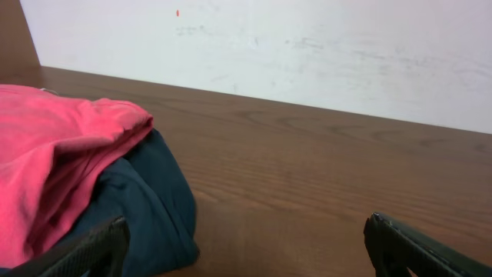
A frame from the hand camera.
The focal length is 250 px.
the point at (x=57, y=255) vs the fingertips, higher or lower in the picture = Lower.
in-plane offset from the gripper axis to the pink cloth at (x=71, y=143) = 14.7 centimetres left; 2.2 centimetres down.
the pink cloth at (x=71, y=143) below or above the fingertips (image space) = Above.
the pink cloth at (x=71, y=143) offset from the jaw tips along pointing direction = 11.3 centimetres.
